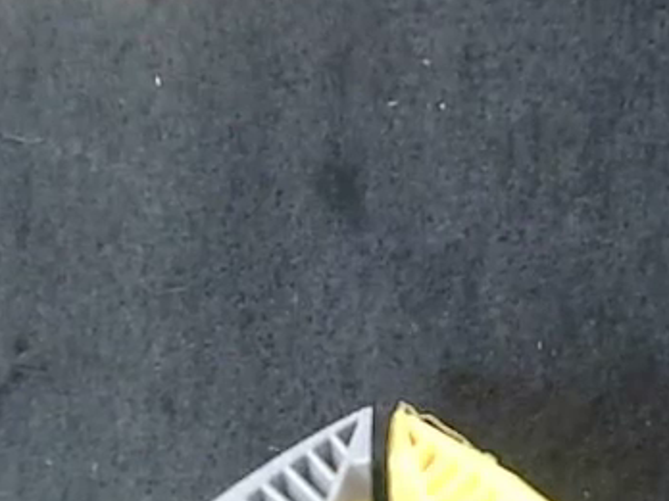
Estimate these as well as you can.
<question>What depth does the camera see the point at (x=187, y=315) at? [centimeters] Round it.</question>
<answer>16</answer>
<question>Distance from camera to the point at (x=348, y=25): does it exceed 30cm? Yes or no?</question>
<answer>no</answer>
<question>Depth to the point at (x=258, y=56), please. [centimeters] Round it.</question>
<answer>16</answer>
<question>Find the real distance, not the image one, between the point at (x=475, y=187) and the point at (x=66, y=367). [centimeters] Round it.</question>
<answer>8</answer>
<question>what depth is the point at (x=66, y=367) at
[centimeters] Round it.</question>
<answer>17</answer>
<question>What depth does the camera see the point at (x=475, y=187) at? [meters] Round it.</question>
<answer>0.15</answer>
